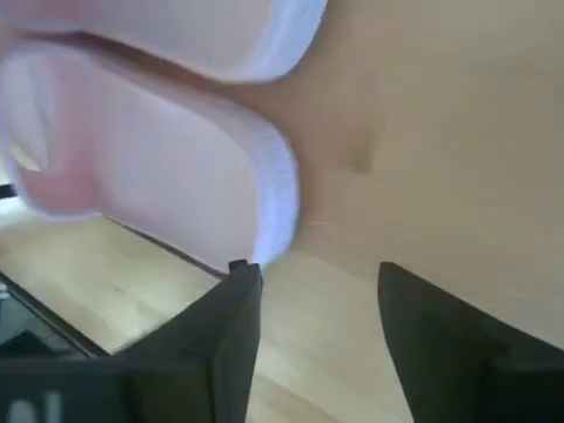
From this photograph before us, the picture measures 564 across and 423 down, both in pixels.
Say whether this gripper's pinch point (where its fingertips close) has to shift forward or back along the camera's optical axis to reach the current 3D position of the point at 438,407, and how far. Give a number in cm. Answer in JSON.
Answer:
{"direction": "back", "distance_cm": 4.1}

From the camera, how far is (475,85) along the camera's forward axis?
12.5 cm

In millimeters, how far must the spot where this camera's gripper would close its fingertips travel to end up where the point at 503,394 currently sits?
61

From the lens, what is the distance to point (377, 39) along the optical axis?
0.457ft

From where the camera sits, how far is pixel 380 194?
0.159 metres

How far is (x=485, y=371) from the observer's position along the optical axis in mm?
55

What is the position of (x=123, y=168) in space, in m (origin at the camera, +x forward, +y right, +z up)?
(0.237, -0.099, 0.027)

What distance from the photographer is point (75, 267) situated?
14.06 inches

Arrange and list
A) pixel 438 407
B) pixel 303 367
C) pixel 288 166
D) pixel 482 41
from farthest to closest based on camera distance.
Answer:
1. pixel 303 367
2. pixel 288 166
3. pixel 482 41
4. pixel 438 407

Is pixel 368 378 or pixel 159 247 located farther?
pixel 159 247

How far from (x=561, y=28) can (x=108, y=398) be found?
141 millimetres

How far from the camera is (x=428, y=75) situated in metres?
0.133

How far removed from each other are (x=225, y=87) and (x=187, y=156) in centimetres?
4.2

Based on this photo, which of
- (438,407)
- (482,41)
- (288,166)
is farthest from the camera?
(288,166)

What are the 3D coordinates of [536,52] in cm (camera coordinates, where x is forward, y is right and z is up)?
(11.3, 7.8, 4.9)

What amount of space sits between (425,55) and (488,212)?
0.061 metres

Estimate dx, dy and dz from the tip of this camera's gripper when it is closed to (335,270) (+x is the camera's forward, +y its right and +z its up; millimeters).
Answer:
(77, 14, -11)

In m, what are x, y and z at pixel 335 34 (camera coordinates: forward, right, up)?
(0.148, 0.021, 0.070)

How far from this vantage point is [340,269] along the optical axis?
18.4cm

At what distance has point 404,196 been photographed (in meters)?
0.153

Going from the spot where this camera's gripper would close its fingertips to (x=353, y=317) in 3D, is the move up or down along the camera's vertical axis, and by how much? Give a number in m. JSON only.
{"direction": "down", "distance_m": 0.035}

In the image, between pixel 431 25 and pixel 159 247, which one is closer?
pixel 431 25

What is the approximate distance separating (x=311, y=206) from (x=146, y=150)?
0.346 ft

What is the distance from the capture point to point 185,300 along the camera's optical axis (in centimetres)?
26.9

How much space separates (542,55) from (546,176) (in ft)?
0.125

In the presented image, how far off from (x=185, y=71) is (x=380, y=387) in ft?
0.637

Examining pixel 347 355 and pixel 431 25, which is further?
pixel 347 355
